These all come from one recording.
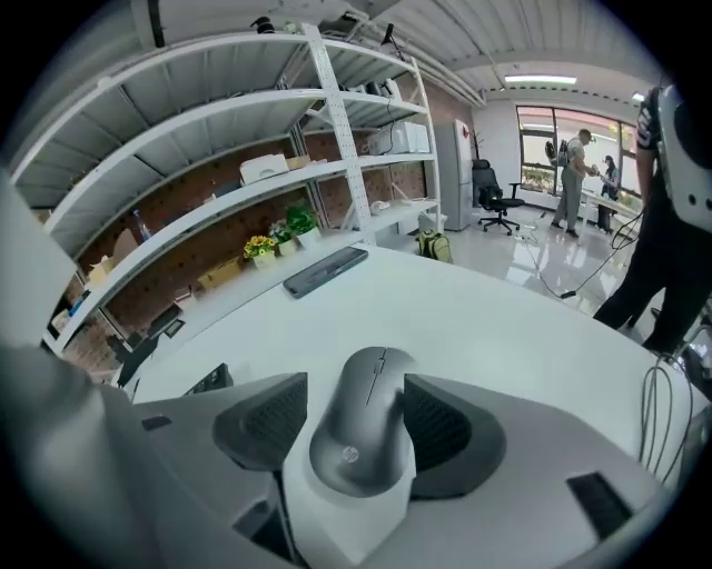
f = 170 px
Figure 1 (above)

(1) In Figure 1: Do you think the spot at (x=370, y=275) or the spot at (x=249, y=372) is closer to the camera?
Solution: spot at (x=249, y=372)
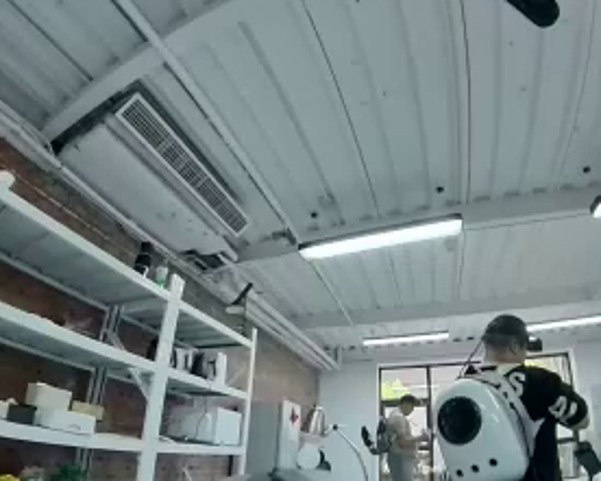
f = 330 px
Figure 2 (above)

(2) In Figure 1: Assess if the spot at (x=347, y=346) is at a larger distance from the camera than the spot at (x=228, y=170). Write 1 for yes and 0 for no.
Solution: 0
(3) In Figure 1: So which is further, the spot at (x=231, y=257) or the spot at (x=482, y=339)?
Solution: spot at (x=231, y=257)
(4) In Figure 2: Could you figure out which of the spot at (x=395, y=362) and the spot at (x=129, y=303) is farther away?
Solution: spot at (x=395, y=362)
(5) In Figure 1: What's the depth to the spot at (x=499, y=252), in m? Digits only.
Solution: 1.624
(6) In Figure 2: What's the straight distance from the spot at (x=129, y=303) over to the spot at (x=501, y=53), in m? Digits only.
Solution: 2.754
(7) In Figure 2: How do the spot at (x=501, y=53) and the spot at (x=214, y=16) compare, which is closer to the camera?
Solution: spot at (x=214, y=16)
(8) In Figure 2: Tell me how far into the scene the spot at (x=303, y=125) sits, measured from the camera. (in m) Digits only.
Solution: 2.219
